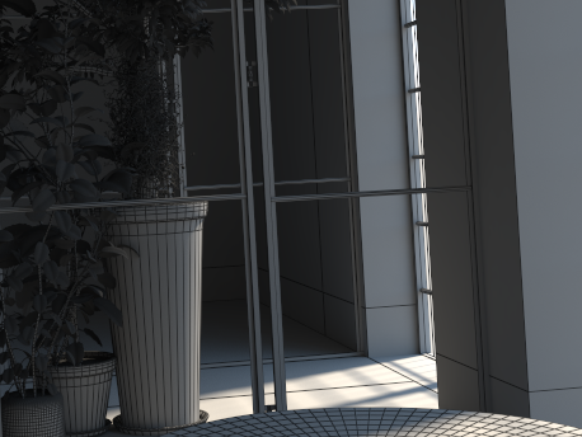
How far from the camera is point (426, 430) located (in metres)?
3.79

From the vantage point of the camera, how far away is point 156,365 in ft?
17.7

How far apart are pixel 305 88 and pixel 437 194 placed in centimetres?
312

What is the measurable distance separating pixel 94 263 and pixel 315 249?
3502 mm

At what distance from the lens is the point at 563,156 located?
4619 millimetres

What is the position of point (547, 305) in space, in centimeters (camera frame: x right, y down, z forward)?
(100, 34, 462)

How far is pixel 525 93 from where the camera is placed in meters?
4.57

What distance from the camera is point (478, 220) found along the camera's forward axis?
4944 millimetres

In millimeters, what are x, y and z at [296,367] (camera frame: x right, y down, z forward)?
(28, 913, 7046)

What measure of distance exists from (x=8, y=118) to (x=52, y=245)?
2.18 feet

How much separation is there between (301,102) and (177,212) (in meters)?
3.32

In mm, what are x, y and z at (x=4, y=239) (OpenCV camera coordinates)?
(-1248, 94, 4837)

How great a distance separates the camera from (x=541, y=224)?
4.61 m

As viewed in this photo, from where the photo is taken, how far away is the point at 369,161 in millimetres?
7267

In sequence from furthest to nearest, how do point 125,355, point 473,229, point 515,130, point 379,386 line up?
point 379,386, point 125,355, point 473,229, point 515,130

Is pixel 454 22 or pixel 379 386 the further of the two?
pixel 379 386

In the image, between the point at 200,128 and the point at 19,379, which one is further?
the point at 200,128

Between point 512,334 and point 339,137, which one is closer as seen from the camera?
point 512,334

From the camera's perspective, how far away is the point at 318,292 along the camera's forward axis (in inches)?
330

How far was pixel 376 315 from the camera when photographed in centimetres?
732

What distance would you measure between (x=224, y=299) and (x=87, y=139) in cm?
629

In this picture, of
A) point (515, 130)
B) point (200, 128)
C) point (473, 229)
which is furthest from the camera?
point (200, 128)

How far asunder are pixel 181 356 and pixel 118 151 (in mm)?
1035
